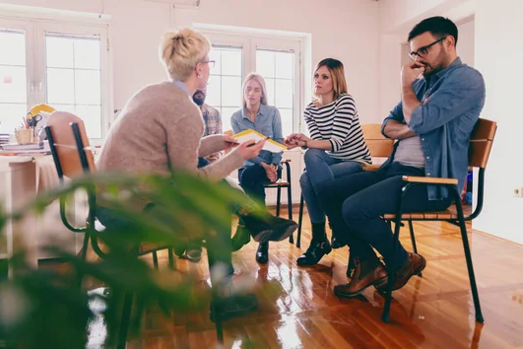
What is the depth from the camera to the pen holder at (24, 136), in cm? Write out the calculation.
Edges: (15, 136), (33, 136)
True span across the view ≈ 10.3 cm
Span in the image = 33 - 15 = 18 px
Focal length ≈ 400 px
Depth = focal length · true span / span in the image = 400 · 10.3 / 18 = 228.9 cm
